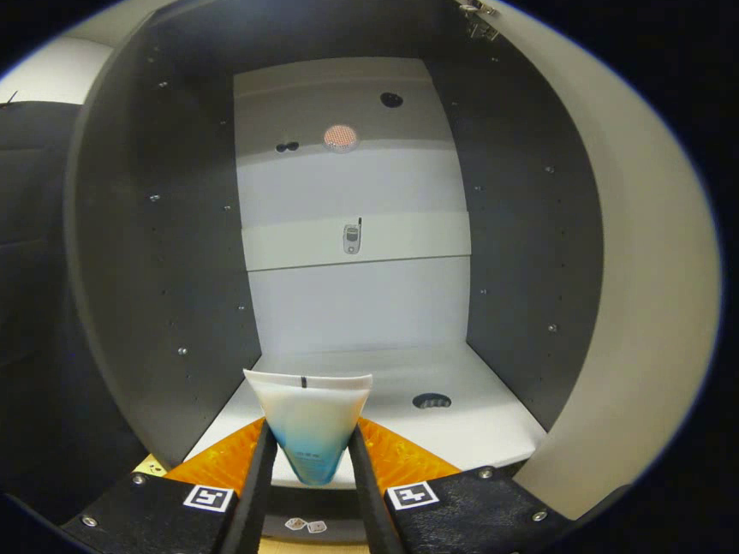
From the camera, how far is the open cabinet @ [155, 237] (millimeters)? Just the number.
185
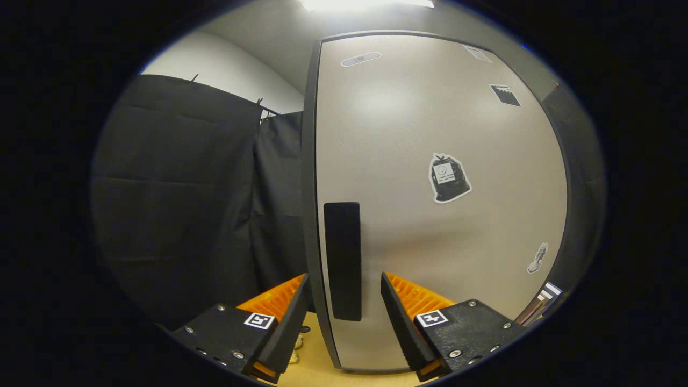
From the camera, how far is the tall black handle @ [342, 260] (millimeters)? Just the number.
147
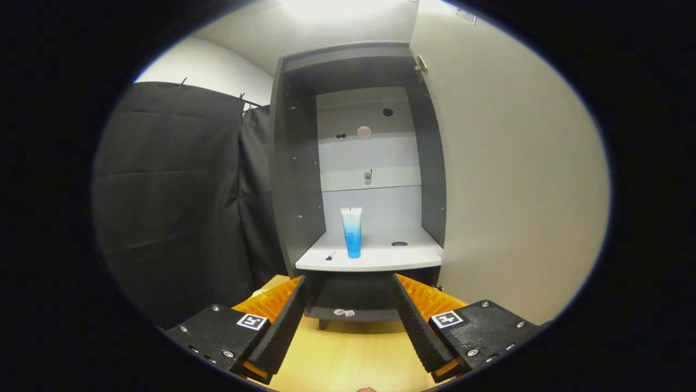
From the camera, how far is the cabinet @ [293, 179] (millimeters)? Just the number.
407
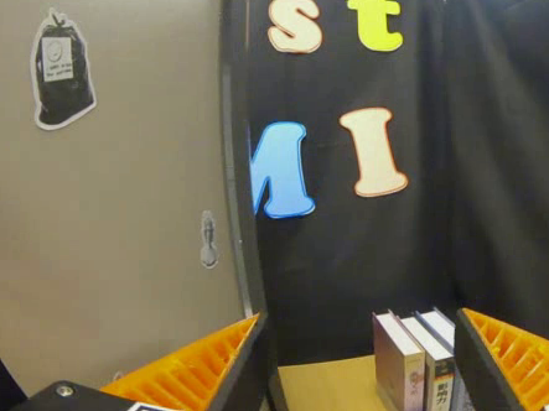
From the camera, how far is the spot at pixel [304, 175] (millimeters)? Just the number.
1232
